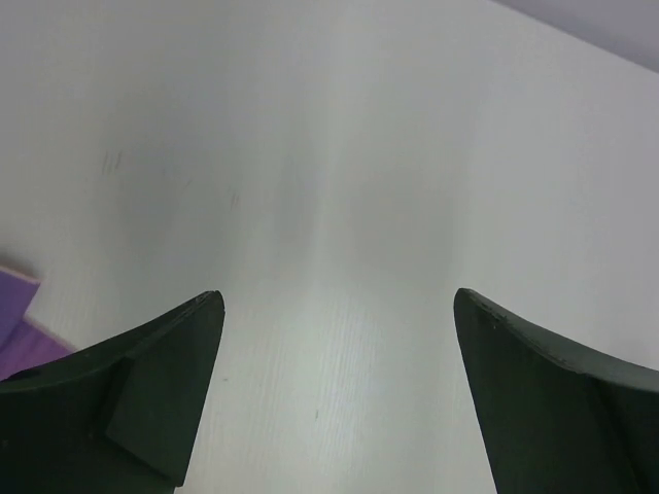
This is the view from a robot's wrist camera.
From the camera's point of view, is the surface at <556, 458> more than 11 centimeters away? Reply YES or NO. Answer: NO
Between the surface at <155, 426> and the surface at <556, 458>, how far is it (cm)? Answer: 8.8 centimeters
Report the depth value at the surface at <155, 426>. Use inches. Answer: 3.8 inches
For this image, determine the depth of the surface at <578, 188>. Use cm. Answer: 45.5 centimeters
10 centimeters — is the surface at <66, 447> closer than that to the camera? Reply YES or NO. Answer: YES
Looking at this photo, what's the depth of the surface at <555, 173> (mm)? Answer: 444 millimeters
